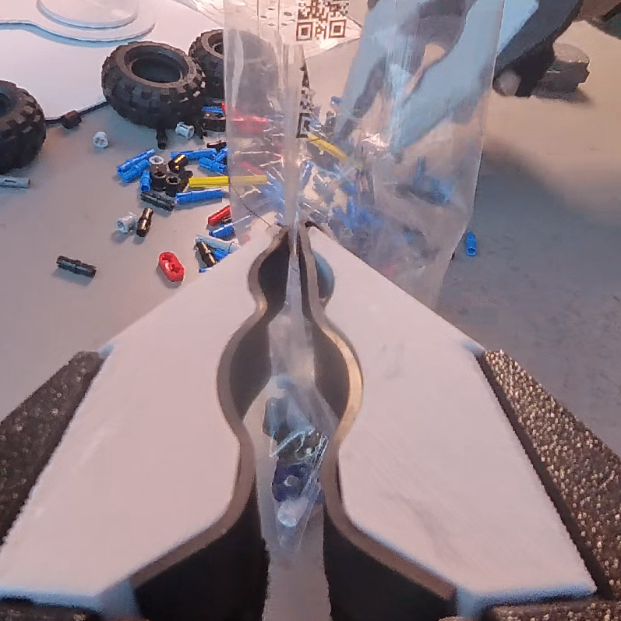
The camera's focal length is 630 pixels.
1. I'd like the distance from the camera to the spot at 98,134. Measure in millimetres.
~323 mm.
2. Need depth of the spot at 210,177 from the camera. Measure in millimetres.
~320 mm.
3. Distance, the spot at 374,592 to the spot at 210,177 in millimetres?
~274 mm.
4. Say the depth of the spot at 35,383. Measure in millimetres.
~228 mm.
5. Could you estimate how far the spot at 374,592 is from the camera in millimetres?
~73 mm.
6. I'm wondering how far the spot at 35,383 is from the spot at 372,515. Measure in millimetres.
~189 mm.
